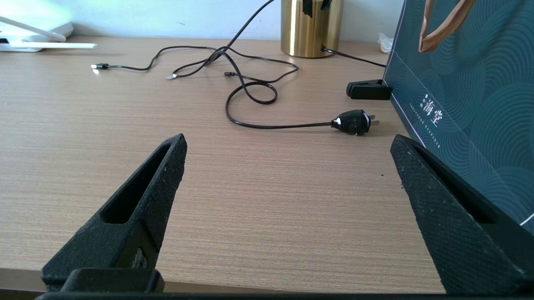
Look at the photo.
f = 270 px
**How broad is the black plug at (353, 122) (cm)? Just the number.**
2.8

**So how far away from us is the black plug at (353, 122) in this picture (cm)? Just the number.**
30.4

